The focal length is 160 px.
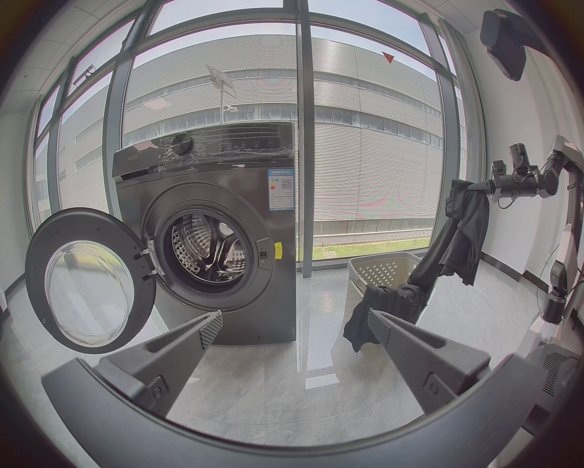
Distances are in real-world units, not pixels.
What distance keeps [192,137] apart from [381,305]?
0.72 m

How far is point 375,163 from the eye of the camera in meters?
1.02

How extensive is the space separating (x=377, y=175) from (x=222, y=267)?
1.18m

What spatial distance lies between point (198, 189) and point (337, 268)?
112.1cm

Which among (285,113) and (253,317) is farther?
(285,113)

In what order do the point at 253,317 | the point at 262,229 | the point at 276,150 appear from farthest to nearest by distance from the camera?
the point at 253,317
the point at 262,229
the point at 276,150

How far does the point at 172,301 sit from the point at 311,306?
690 mm

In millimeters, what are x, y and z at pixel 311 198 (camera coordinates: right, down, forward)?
(119, -210, 934)

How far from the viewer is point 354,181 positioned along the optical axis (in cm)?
105.2

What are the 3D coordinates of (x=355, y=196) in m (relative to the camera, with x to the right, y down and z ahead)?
(0.465, -0.271, 1.098)

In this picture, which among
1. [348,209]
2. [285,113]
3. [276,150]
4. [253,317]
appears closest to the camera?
[276,150]

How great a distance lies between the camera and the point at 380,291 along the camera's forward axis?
44.1 cm

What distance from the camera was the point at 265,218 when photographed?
16.68 inches

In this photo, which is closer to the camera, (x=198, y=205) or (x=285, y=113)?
(x=198, y=205)

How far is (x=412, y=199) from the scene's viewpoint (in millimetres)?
1183

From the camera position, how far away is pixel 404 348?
57mm

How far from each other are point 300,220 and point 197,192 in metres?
0.71

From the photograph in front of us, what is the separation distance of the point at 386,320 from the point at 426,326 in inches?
37.16

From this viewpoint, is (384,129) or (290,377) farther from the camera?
(384,129)

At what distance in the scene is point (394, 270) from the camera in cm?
71.4

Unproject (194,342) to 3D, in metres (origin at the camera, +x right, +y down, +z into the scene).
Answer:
(-0.050, 0.056, 0.063)

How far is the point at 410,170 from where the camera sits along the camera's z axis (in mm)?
1084

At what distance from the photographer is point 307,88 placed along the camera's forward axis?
0.71 m
